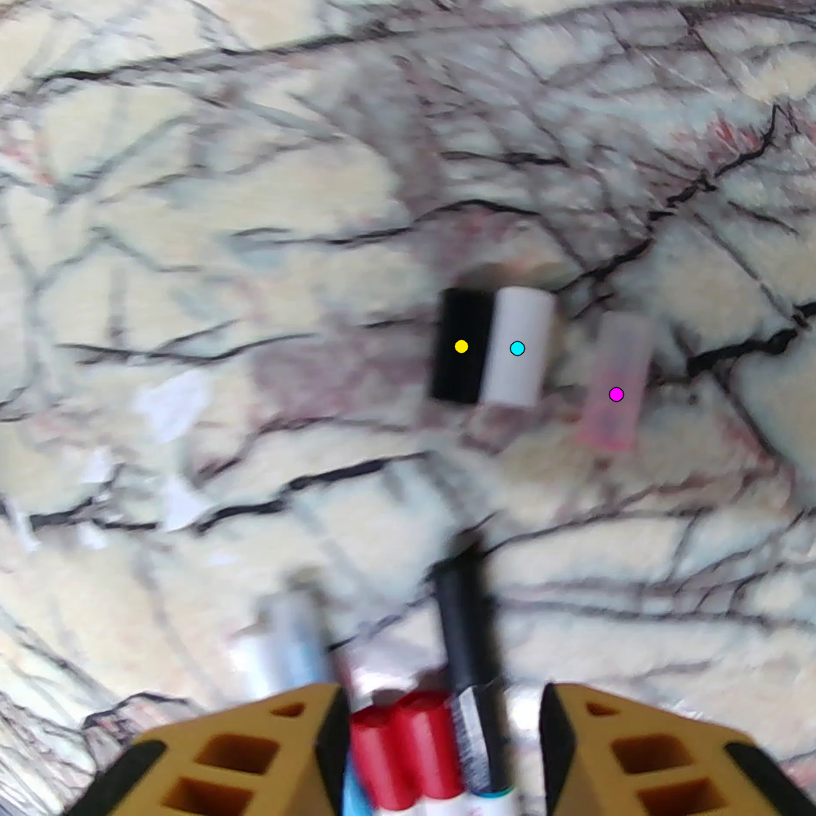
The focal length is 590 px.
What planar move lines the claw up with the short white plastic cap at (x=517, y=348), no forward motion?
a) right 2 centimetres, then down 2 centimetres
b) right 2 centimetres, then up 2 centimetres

b)

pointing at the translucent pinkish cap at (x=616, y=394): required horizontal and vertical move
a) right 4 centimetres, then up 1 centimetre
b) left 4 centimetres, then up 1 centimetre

a)

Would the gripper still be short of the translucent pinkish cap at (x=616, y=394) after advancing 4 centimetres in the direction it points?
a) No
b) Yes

b)

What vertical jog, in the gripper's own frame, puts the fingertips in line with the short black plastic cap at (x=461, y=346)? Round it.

Up 2 centimetres.

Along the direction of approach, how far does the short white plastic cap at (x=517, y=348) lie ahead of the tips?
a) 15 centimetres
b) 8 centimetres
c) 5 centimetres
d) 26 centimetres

b)

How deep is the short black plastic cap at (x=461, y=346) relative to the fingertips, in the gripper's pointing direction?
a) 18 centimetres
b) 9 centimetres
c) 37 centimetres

b)

